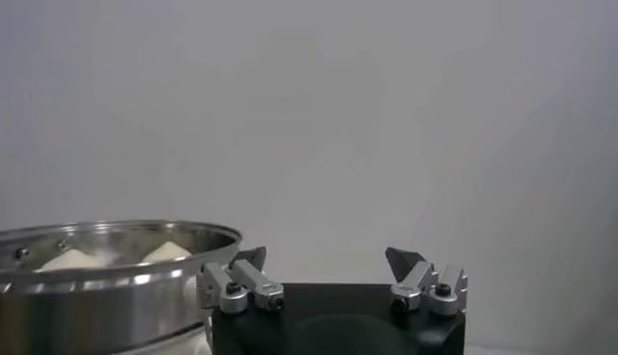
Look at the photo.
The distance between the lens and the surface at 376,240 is 58.6 cm.
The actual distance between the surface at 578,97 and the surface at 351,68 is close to 37.4 cm.
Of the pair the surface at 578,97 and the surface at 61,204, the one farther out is the surface at 61,204.
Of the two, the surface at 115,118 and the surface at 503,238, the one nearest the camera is the surface at 503,238.
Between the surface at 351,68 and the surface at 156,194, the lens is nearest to the surface at 351,68.
